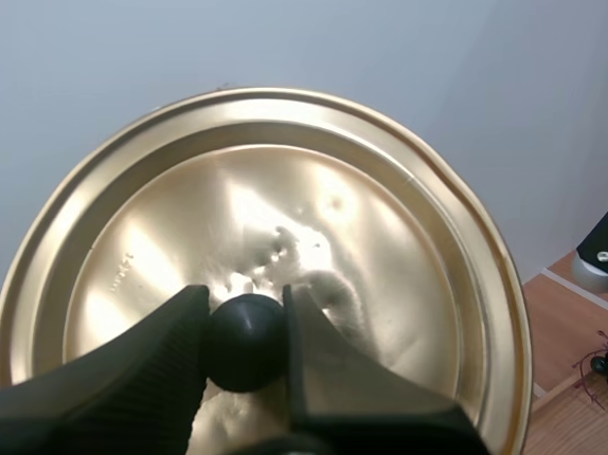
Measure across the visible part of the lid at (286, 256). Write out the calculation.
Real size ≈ 16.4 cm
Endpoints: (33, 225), (519, 286)
Size in the image = √((519 − 33)² + (286 − 225)²) = 490 px
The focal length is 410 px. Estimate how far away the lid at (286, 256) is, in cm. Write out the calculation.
Depth = focal length × real size / size in the image = 410 × 16.4 / 490 = 13.7 cm
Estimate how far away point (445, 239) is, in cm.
14.0
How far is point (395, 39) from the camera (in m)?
0.410
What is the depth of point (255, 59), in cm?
36.4
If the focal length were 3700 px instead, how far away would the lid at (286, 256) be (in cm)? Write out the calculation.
Depth = focal length × real size / size in the image = 3700 × 16.4 / 490 = 123.8 cm
